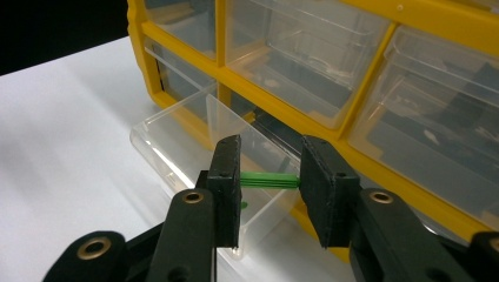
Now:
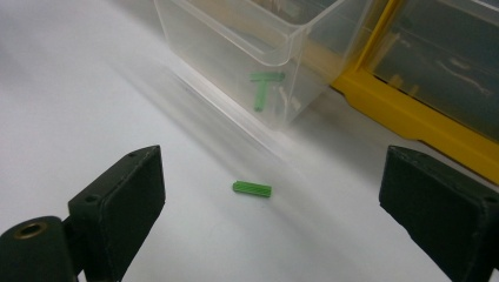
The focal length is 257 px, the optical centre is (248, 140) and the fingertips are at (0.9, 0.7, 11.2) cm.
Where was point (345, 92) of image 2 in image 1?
[298, 219]
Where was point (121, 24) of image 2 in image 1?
[124, 141]
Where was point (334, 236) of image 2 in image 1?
out of view
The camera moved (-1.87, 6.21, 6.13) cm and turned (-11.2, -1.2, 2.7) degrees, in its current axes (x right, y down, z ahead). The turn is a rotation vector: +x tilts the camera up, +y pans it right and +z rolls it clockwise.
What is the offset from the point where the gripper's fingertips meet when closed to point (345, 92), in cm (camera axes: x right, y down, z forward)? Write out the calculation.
In image 1: (298, 219)
Lens distortion: small
With the camera's turn undone = (298, 219) rotated by (11.2, 1.2, -2.7) degrees = (304, 164)
Disparity in y = 164 - 92 = 72 px
Pixels from centre = 164 - 140 = 24 px
Depth = (focal length · move down - pixels from centre · move ahead) / disparity = (257 · 6.21 - 24 · 6.13) / 72 = (1595.97 - 147.12) / 72 = 1448.85 / 72 = 20.1 cm
Right of the camera = (x - centre x) · depth / focal length = (345 - 248) · 20.1 / 257 = 7.6 cm
Down from the camera = (y - centre y) · depth / focal length = (92 - 140) · 20.1 / 257 = -3.8 cm
From the fingertips = (right, down, depth) - fingertips = (7.6, -3.8, 20.1) - (0.9, 0.7, 11.2) = (6.7, -4.5, 8.9) cm
If I closed now, would that point be between the fingertips? no
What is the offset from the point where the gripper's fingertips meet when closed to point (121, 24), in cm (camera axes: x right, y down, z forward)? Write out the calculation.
In image 1: (124, 141)
Lens distortion: small
With the camera's turn undone = (124, 141) rotated by (11.2, 1.2, -2.7) degrees = (128, 96)
Disparity in y = 96 - 24 = 72 px
Pixels from centre = 96 - 140 = -44 px
Depth = (focal length · move down - pixels from centre · move ahead) / disparity = (257 · 6.21 - (-44) · 6.13) / 72 = (1595.97 - (-269.72)) / 72 = 1865.69 / 72 = 25.9 cm
Right of the camera ≈ -12.9 cm
Down from the camera ≈ -12.0 cm
From the fingertips = (right, down, depth) - fingertips = (-12.9, -12.0, 25.9) - (0.9, 0.7, 11.2) = (-13.8, -12.7, 14.7) cm
If I closed now, would that point be between the fingertips? no
